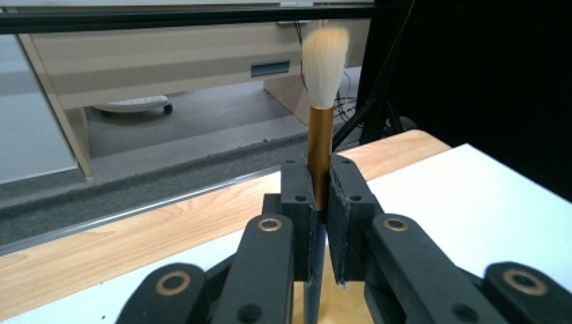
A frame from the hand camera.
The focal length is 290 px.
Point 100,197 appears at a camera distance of 120.4 cm.
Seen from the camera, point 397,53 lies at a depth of 128.0 cm.
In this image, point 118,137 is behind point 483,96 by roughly 39.1 cm.
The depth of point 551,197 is 43.0 cm.
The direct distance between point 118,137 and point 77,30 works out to 88.6 cm.
